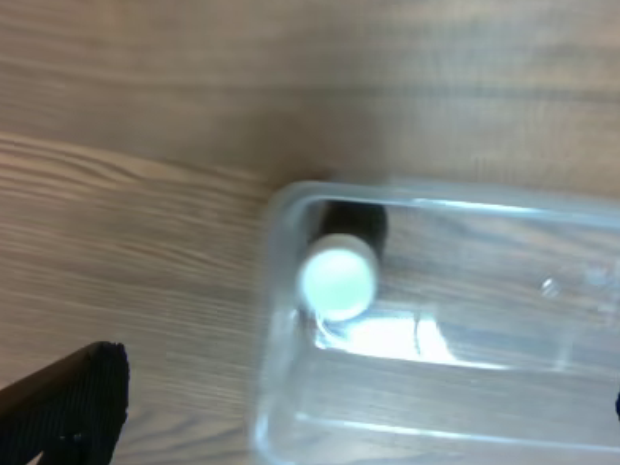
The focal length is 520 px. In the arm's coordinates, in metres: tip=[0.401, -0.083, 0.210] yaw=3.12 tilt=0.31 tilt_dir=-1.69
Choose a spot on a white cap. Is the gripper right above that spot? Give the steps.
White cap: at (340, 265)
Where the gripper would land: (360, 238)
Offset right in the image ≈ -0.008 m
Offset up in the image ≈ -0.009 m
Image right, in the arm's axes = (cos(yaw), sin(yaw)) = (cos(3.12), sin(3.12)) = (-1.000, 0.022)
Image up, in the arm's axes = (-sin(yaw), cos(yaw)) = (-0.022, -1.000)
Move = offset right · image right + offset up · image up = -0.008 · (-1.000, 0.022) + (-0.009) · (-0.022, -1.000) = (0.008, 0.009) m
Goal = tip + move = (0.401, -0.083) + (0.008, 0.009) = (0.409, -0.074) m
Length of the move = √(0.008² + 0.009²) = 0.012 m
Lined up (within 0.02 m)? 0.012 < 0.02, so yes
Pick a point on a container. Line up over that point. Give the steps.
Container: at (544, 284)
Where the gripper would land: (360, 238)
Offset right in the image ≈ 0.115 m
Offset up in the image ≈ -0.056 m
Image right, in the arm's axes = (cos(yaw), sin(yaw)) = (cos(3.12), sin(3.12)) = (-1.000, 0.022)
Image up, in the arm's axes = (-sin(yaw), cos(yaw)) = (-0.022, -1.000)
Move = offset right · image right + offset up · image up = 0.115 · (-1.000, 0.022) + (-0.056) · (-0.022, -1.000) = (-0.114, 0.059) m
Goal = tip + move = (0.401, -0.083) + (-0.114, 0.059) = (0.287, -0.024) m
Length of the move = √((-0.114)² + 0.059²) = 0.128 m
Lined up already (within 0.02 m)? 0.128 ≥ 0.02, so no
